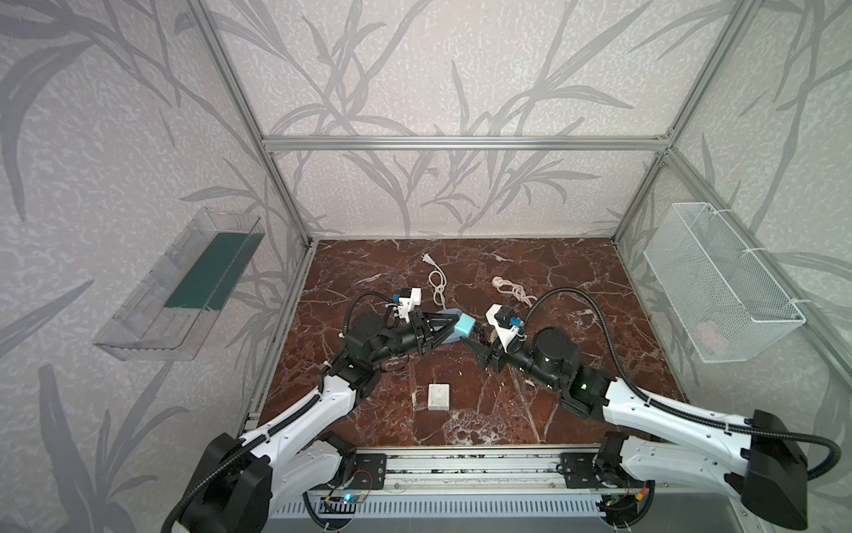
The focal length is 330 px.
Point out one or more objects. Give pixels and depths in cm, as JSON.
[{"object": "white charger adapter", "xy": [439, 399], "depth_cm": 83.5}, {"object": "aluminium front rail", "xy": [555, 468], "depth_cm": 73.7}, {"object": "white wire mesh basket", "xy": [734, 322], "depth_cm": 63.2}]
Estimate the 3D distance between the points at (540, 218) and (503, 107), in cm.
45.3
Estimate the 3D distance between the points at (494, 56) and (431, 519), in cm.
108.6
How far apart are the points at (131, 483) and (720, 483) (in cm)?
98.2
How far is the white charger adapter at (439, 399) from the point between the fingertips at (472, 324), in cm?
25.7
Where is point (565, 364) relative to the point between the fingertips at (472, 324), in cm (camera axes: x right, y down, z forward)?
14.3, 3.8, -16.7
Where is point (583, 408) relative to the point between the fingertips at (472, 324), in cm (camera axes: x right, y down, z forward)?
17.4, 11.3, -16.2
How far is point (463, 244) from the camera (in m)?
1.229
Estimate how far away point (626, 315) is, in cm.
103.4
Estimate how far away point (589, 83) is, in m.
0.869
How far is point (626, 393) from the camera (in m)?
0.531
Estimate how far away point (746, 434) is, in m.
0.431
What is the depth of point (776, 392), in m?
0.679
